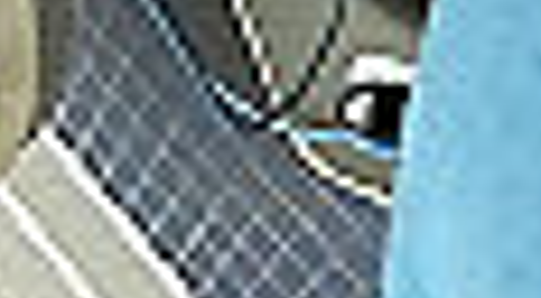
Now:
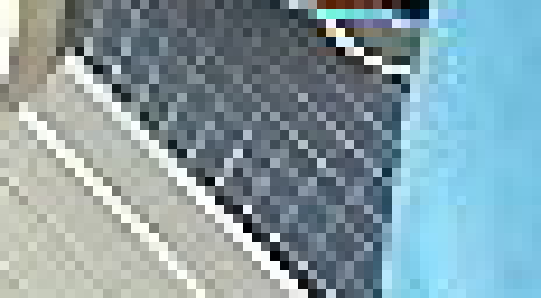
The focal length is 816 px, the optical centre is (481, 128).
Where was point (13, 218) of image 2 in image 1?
out of view
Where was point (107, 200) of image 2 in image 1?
[63, 271]
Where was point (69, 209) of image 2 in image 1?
[23, 279]
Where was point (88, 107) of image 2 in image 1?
[58, 178]
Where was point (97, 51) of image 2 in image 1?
[68, 120]
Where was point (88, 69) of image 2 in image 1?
[57, 138]
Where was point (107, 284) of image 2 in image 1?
out of view
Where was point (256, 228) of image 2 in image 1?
out of view
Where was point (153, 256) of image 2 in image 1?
out of view
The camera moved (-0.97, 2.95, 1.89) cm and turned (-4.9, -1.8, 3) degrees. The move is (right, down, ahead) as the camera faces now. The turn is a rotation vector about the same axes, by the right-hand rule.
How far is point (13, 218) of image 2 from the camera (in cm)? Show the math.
Match in image 1: out of view, so can't triangulate
Depth ≈ 105.3 cm
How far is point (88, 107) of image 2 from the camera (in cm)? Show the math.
Match in image 1: (58, 178)
Lens distortion: small
With the camera's turn undone = (58, 178) rotated by (4.9, 1.8, -3) degrees = (92, 129)
Disparity in y = 129 - 107 = 22 px
Pixels from centre = 129 - 128 = 1 px
Depth = (focal length · move down - pixels from centre · move ahead) / disparity = (816 · 2.95 - 1 · 1.89) / 22 = (2407.2 - 1.89) / 22 = 2405.31 / 22 = 109.3 cm
